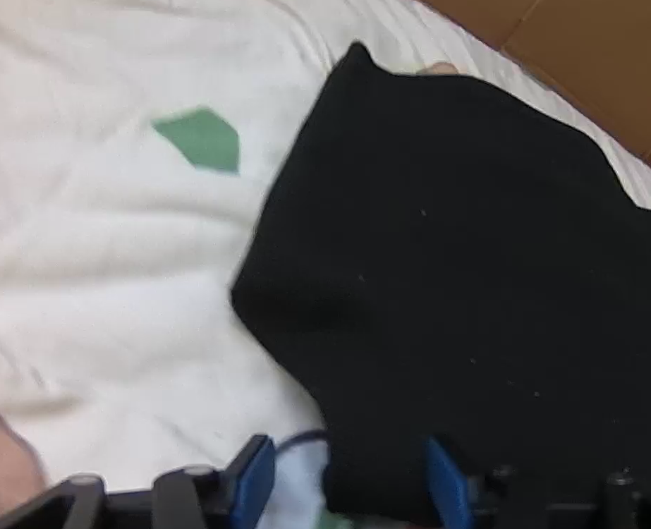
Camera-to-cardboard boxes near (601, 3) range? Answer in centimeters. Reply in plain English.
43.4 centimetres from the camera.

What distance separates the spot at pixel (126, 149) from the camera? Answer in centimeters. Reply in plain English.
23.2 centimetres or so.

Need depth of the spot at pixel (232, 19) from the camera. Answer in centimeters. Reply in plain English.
Depth: 31.8 centimetres.

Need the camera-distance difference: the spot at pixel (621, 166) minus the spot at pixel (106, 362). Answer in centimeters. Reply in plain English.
It's 27.5 centimetres farther away.

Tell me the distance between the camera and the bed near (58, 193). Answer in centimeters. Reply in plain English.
20.5 centimetres or so.

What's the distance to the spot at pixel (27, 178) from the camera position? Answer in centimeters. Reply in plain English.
That's 20.2 centimetres.

